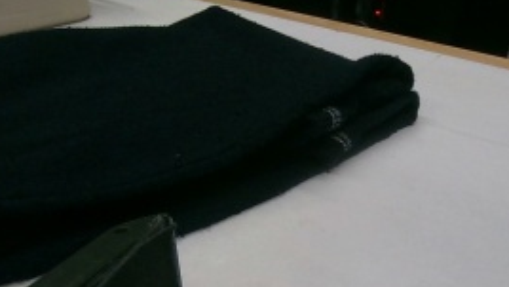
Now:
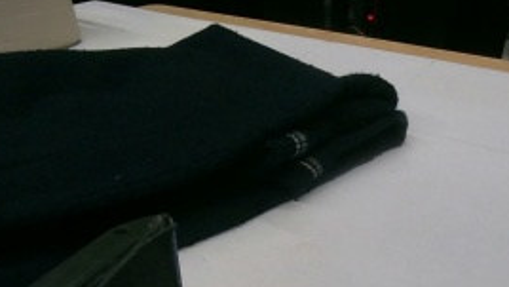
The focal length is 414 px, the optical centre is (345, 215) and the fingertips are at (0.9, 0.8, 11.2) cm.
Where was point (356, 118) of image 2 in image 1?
[378, 97]
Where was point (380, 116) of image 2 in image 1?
[398, 96]
